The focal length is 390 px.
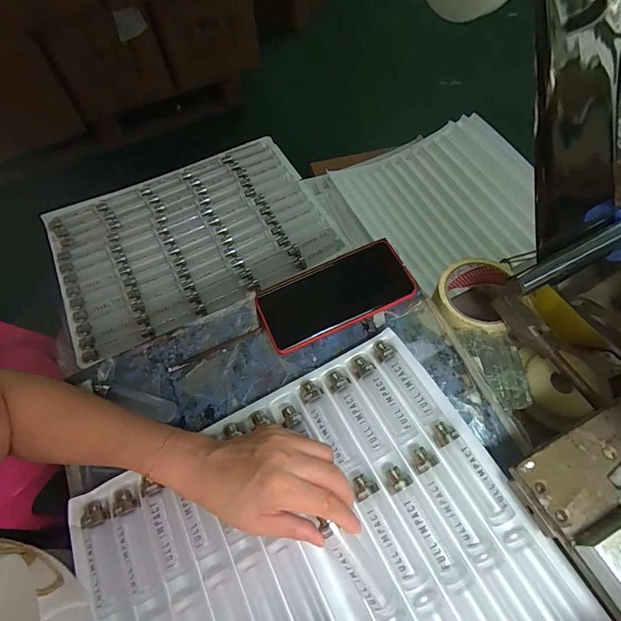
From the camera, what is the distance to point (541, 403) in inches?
15.90

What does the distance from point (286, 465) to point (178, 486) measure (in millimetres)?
88

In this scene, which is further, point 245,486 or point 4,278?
point 4,278

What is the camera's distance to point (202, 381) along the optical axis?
39.3 centimetres

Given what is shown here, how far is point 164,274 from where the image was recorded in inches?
25.76

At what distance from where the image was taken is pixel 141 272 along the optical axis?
2.144 ft

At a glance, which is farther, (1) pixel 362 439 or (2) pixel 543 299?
(2) pixel 543 299

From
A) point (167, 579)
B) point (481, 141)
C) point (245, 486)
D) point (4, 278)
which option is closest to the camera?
point (245, 486)

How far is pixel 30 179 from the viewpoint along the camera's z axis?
58.55 inches

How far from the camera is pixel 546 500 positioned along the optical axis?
26.9 centimetres

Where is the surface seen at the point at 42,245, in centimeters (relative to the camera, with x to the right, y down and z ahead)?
(-118.1, -28.8, 170.0)

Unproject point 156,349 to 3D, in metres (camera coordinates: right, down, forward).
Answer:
(-0.166, 0.042, 0.417)

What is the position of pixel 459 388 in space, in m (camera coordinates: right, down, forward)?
(0.142, 0.075, 0.368)

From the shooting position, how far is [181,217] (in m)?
0.705

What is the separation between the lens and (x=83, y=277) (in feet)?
2.121

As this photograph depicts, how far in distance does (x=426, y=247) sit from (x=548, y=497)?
0.800 meters

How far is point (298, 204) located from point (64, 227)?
42.3 centimetres

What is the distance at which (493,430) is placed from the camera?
34.7cm

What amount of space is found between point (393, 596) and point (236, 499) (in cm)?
13.8

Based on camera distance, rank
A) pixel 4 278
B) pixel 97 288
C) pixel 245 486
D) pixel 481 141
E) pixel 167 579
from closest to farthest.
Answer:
1. pixel 245 486
2. pixel 167 579
3. pixel 97 288
4. pixel 481 141
5. pixel 4 278

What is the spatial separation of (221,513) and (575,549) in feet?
0.792

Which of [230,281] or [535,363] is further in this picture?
[230,281]

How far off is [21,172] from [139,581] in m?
1.679
